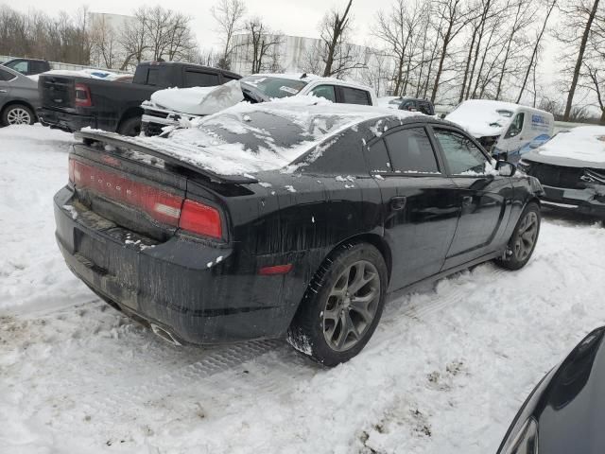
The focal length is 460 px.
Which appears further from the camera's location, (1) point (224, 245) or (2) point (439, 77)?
(2) point (439, 77)

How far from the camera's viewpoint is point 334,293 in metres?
2.71

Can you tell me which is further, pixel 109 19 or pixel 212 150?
pixel 109 19

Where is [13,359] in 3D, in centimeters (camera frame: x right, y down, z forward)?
(-161, 74, 259)

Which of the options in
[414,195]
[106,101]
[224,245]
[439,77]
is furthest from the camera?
[439,77]

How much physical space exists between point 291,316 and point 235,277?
0.49 metres

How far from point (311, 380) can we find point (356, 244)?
0.84 meters

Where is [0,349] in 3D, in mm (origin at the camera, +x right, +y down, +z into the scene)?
(-1740, 705, 2674)

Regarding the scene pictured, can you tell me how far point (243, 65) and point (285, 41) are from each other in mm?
5854

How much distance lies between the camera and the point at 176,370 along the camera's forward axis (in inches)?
106

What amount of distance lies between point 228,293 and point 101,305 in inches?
61.6

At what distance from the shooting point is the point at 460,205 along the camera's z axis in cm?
364

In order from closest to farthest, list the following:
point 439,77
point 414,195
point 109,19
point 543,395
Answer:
1. point 543,395
2. point 414,195
3. point 439,77
4. point 109,19

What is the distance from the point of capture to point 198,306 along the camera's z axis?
215cm

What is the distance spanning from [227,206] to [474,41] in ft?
101

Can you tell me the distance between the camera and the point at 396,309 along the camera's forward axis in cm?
377

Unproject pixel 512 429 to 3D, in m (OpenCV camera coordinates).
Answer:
(0.77, 0.74, 1.70)

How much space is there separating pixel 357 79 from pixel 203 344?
3893 centimetres

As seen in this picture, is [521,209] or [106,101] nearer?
[521,209]

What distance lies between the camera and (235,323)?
2.29m

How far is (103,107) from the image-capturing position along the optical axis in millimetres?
8188

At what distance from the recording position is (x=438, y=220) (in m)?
3.39

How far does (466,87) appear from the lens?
32406mm
